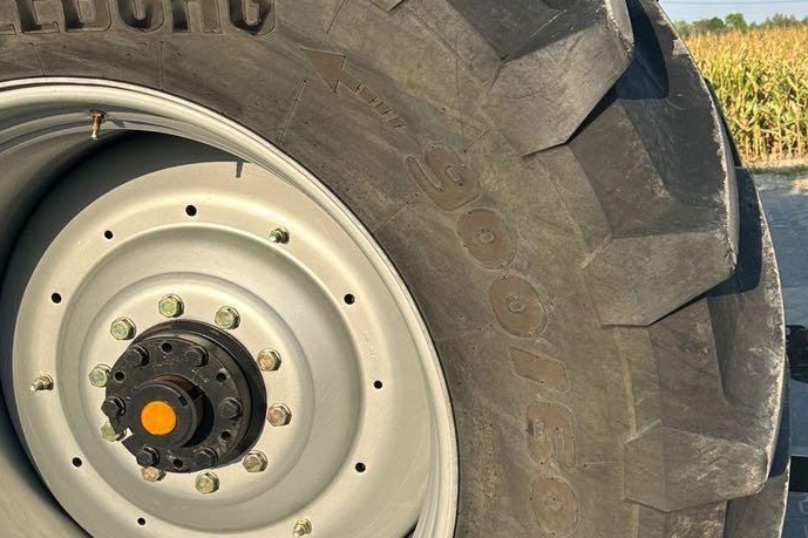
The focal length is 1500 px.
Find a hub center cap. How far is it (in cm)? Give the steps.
Location: (185, 399)
Edges: (106, 390), (266, 404)
Apparent size = sqrt((266 - 106)^2 + (404 - 390)^2) = 161 px
True size: about 26.9 cm
Distance = focal length * true size / apparent size = 1500 * 26.9 / 161 = 250.6 cm
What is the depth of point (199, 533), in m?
2.729
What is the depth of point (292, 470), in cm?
260.2
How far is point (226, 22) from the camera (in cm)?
212.0
